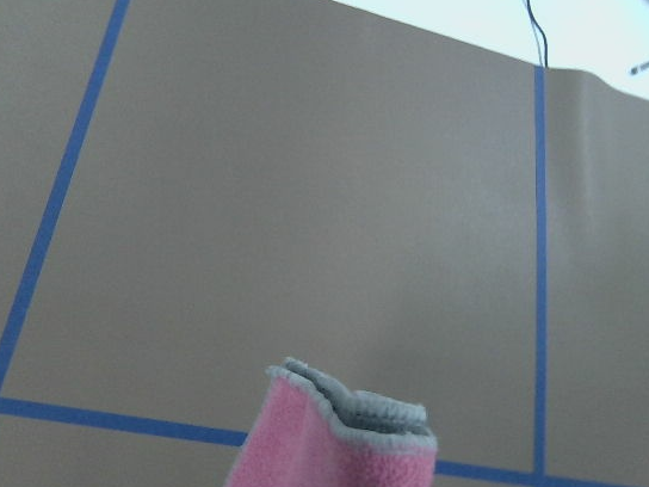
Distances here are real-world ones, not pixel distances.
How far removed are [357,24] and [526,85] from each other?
18.1 cm

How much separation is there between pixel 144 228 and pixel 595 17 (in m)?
0.700

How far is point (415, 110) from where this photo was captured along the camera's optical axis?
0.515 m

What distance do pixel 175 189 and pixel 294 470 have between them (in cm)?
31.2

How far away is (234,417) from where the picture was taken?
0.389 m

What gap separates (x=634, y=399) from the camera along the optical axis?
1.537 ft

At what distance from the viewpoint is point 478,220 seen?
492 millimetres

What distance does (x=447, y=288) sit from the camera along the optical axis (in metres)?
0.462

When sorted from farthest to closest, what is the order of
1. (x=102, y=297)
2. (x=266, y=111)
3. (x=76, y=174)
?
(x=266, y=111) > (x=76, y=174) > (x=102, y=297)

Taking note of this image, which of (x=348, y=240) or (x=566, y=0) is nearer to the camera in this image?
(x=348, y=240)

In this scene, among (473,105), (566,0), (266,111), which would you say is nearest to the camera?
(266,111)

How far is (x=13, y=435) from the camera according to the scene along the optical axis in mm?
355

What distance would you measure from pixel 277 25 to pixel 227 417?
1.123 feet

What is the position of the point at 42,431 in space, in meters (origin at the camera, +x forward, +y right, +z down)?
(0.360, -0.181, 0.121)

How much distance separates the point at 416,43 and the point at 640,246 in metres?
0.293

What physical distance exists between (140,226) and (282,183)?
0.116m

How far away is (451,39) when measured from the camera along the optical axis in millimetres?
554

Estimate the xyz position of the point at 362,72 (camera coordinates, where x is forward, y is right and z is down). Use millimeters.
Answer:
(516, 35, -158)

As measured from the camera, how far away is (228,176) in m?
0.450

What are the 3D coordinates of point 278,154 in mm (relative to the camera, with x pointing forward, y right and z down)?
(467, -38, -74)

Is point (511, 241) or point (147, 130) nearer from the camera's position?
point (147, 130)

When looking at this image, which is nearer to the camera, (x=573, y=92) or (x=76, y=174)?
(x=76, y=174)

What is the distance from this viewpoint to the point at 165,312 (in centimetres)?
40.3
